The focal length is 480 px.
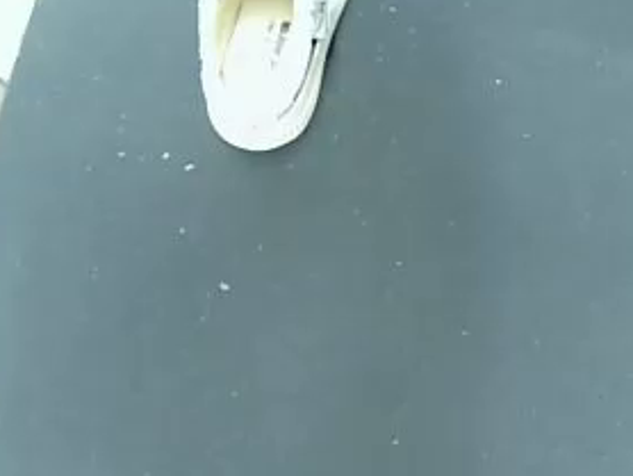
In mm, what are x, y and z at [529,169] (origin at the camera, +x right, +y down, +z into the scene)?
(161, -58, 340)

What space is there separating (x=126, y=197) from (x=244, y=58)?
0.450ft

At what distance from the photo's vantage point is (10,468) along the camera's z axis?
310 millimetres

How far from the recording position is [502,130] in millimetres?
347

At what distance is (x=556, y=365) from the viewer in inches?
12.18

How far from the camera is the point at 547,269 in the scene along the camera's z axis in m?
0.324

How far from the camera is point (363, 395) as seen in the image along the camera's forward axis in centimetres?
31.2

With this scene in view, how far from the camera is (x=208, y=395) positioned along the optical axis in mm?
316

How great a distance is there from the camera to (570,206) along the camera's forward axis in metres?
0.333

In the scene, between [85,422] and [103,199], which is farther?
[103,199]

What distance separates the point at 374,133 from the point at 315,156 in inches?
1.86

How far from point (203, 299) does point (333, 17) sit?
0.245 m

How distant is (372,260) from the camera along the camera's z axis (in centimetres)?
33.0

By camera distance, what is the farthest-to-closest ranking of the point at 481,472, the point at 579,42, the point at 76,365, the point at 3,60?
1. the point at 3,60
2. the point at 579,42
3. the point at 76,365
4. the point at 481,472

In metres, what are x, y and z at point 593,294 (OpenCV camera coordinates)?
(0.210, 0.035, 0.318)

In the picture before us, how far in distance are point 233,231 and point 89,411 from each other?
17.5 cm

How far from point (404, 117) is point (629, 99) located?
215 mm

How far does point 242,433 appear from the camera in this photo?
31.0cm

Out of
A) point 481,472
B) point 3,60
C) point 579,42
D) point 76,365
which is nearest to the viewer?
point 481,472

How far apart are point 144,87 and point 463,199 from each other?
0.270 meters

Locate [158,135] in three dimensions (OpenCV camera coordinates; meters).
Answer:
(-0.124, -0.085, 0.361)

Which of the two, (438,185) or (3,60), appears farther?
(3,60)

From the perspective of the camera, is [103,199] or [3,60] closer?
[103,199]
